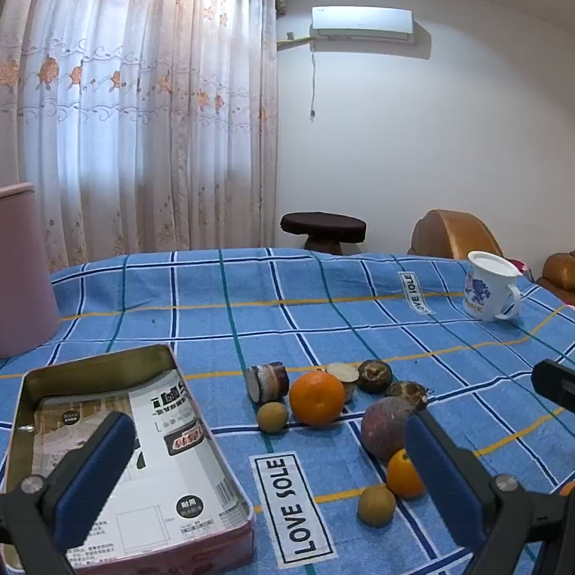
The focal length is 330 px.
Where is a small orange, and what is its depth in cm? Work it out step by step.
Pixel: (317, 396)
Edge pixels: (303, 423), (328, 373)
Size in pixels = √((328 - 303)² + (423 - 373)²) = 56 px
True size ≈ 4.6 cm
Depth = focal length · true size / size in pixels = 330 · 4.6 / 56 = 27.1 cm
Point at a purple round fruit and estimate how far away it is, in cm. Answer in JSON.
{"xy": [382, 427], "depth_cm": 22.0}
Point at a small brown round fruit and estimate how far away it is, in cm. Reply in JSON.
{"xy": [376, 503], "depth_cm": 17.7}
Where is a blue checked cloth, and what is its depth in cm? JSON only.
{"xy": [228, 311], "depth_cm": 45.3}
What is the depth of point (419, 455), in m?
0.090
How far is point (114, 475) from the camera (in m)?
0.085
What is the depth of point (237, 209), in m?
2.095
